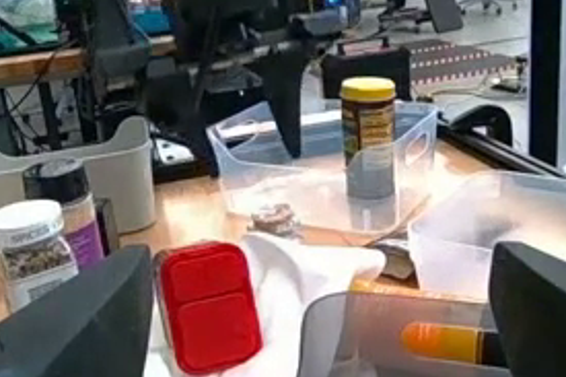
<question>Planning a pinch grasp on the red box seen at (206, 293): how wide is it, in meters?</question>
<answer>around 0.049 meters</answer>
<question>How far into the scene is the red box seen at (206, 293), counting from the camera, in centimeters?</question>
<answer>around 35.9 centimeters</answer>
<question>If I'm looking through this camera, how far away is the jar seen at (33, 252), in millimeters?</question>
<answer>around 399 millimeters</answer>
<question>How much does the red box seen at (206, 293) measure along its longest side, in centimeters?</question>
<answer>around 6.9 centimeters</answer>
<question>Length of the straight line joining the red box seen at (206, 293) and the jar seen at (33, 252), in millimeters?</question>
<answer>around 115 millimeters</answer>
